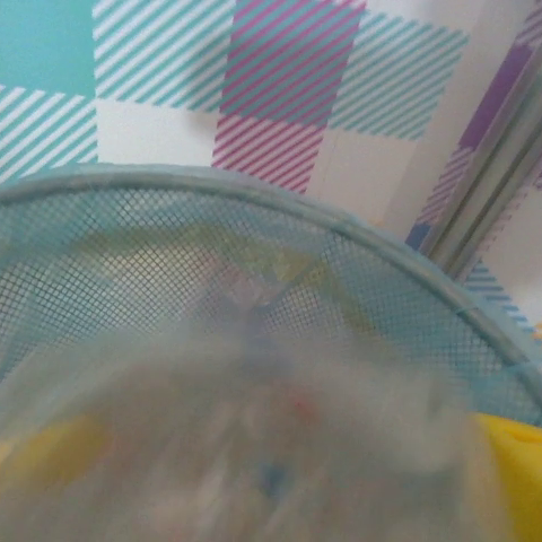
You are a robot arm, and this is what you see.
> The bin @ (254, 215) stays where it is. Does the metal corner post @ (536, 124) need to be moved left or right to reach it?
Left.
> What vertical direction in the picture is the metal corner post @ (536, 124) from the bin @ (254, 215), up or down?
Up.
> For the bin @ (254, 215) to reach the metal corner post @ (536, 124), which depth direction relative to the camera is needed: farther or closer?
Farther.
